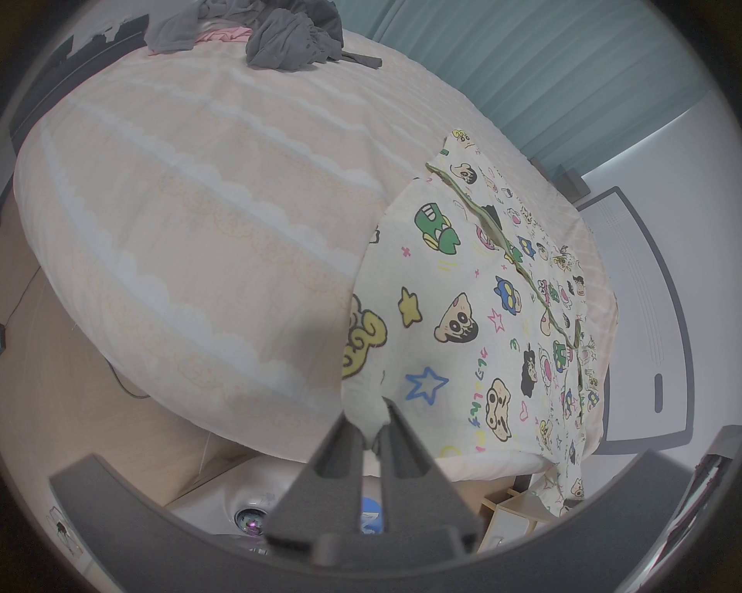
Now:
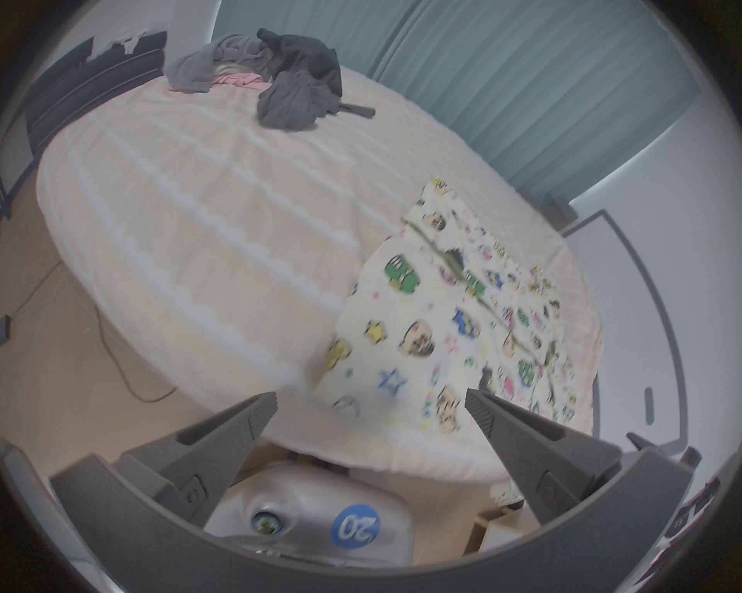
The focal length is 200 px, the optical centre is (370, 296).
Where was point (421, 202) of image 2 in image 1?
[445, 151]
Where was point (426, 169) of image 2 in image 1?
[443, 122]
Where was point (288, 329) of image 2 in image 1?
[280, 305]
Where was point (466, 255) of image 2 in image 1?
[499, 216]
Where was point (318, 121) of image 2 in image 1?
[317, 64]
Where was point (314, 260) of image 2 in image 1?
[318, 204]
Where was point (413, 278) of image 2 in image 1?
[452, 235]
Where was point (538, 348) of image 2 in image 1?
[568, 327]
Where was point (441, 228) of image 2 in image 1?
[471, 181]
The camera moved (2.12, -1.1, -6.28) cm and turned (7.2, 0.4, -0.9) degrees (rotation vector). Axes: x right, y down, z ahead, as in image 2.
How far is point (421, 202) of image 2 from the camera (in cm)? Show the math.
Same point in image 1: (445, 151)
Lens distortion: too large to triangulate
Depth by eye ≈ 33.5 cm
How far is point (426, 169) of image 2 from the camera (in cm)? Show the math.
Same point in image 1: (443, 122)
Lens distortion: too large to triangulate
Depth by eye ≈ 43.0 cm
